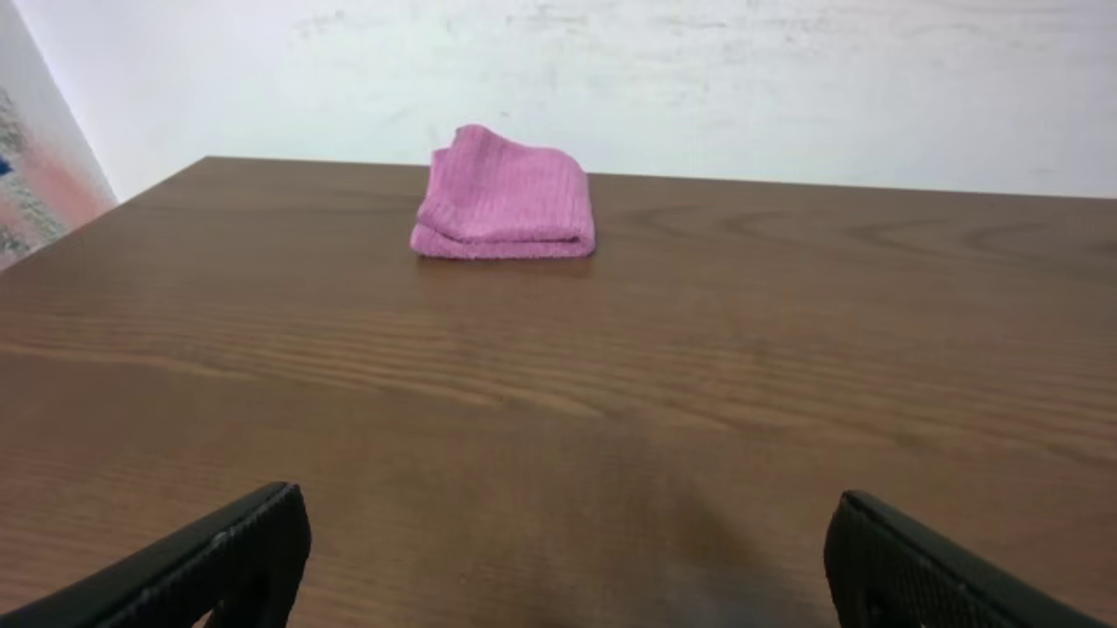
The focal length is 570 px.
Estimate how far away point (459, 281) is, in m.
0.449
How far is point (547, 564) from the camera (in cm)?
25.6
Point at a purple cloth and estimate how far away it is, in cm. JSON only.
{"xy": [507, 203], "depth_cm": 48.5}
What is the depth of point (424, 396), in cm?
34.4
